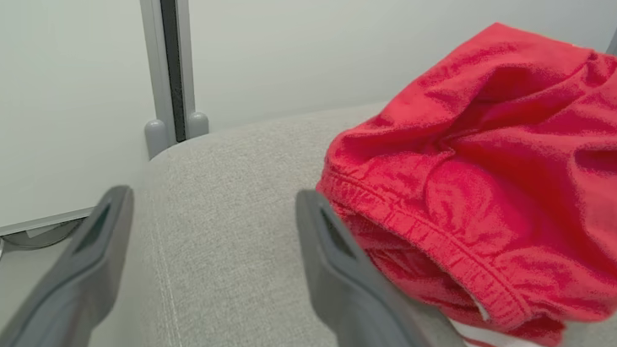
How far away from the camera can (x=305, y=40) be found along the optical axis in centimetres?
76.7

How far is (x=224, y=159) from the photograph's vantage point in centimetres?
40.4

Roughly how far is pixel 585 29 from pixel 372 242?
3.631ft

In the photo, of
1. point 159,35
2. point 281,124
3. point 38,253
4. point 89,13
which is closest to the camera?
point 281,124

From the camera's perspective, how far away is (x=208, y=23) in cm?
66.3

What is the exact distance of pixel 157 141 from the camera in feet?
2.374

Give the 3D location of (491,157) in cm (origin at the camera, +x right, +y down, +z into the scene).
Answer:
(10.1, -0.9, 25.8)

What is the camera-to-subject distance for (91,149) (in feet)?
2.212

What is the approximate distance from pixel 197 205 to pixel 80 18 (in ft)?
1.367

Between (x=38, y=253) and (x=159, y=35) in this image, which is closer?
(x=159, y=35)

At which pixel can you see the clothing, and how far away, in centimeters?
[491,182], 25.3 centimeters

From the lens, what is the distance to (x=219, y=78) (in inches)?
28.59

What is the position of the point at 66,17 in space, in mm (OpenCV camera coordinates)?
(-355, -235, 550)

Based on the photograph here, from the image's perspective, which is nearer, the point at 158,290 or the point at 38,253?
the point at 158,290

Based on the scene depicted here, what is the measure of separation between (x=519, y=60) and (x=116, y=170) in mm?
663

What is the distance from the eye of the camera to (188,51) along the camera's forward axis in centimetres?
67.2

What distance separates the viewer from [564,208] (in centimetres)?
22.9

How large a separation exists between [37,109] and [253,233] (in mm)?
506
